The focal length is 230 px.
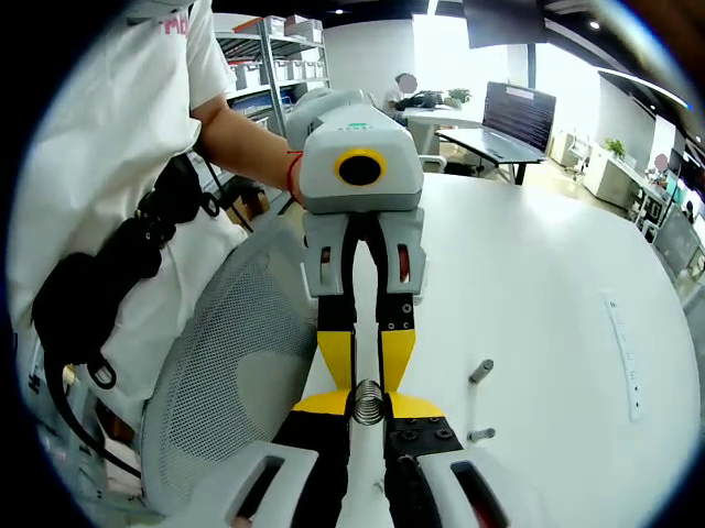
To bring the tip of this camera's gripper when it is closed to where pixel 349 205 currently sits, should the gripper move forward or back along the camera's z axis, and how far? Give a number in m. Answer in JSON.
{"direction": "forward", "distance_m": 0.021}

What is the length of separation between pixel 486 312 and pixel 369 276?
0.21m

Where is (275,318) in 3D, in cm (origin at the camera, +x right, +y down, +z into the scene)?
(-12.5, 5.4, 31.9)

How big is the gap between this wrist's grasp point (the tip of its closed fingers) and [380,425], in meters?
0.17

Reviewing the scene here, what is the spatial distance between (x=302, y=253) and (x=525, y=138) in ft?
2.77

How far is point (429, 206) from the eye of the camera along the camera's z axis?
1.781 feet

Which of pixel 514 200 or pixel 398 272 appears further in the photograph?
pixel 514 200

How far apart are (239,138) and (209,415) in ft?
1.11

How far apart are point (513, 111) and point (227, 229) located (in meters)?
0.95

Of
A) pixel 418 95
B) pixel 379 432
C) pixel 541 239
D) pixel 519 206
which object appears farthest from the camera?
pixel 418 95

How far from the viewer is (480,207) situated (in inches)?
20.70

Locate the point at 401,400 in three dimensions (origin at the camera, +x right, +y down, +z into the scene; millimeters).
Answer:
(18, 57, 99)

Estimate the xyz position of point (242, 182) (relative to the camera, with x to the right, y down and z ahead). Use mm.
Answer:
(-968, -804, 1594)

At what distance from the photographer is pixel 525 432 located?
202mm

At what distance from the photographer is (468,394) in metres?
0.26

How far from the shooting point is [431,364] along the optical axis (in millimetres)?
294

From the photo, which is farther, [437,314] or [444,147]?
[444,147]

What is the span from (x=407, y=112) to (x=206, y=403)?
2.41 meters

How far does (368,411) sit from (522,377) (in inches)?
11.04

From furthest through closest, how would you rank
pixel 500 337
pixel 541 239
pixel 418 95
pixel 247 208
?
1. pixel 418 95
2. pixel 247 208
3. pixel 541 239
4. pixel 500 337

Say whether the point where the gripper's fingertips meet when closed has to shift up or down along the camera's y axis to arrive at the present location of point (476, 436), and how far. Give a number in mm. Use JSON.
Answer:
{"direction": "down", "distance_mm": 117}

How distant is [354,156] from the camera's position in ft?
0.35

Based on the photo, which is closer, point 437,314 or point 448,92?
point 437,314

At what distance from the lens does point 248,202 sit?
1670 mm

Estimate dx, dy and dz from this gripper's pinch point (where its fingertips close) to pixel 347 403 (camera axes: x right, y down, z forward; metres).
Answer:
(-0.011, -0.006, -0.029)

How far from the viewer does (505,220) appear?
0.48 metres

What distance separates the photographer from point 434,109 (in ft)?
6.34
